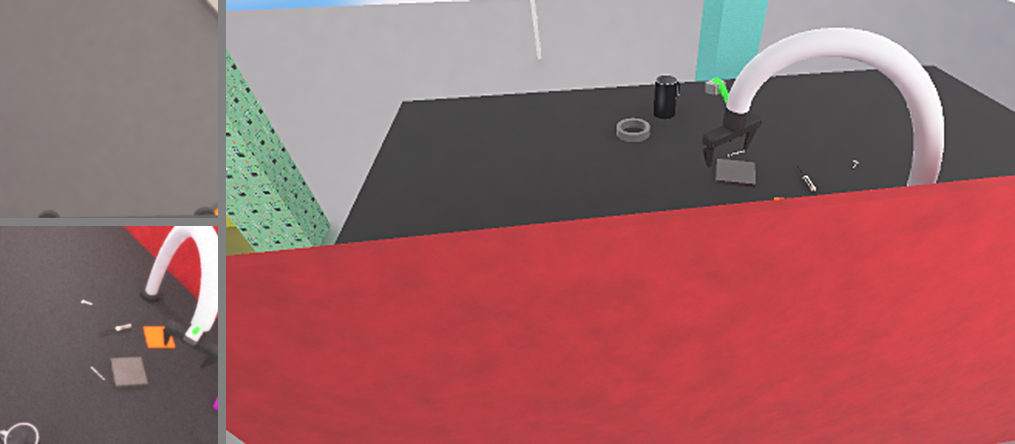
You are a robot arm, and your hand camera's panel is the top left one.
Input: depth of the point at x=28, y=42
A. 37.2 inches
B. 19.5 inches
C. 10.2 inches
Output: C
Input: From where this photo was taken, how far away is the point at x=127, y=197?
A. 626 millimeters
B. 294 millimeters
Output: B
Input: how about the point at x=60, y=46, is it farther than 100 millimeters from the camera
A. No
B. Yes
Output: B
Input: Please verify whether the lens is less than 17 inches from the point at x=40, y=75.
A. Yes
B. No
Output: A
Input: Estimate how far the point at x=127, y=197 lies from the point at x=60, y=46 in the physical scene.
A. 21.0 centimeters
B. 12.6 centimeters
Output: B
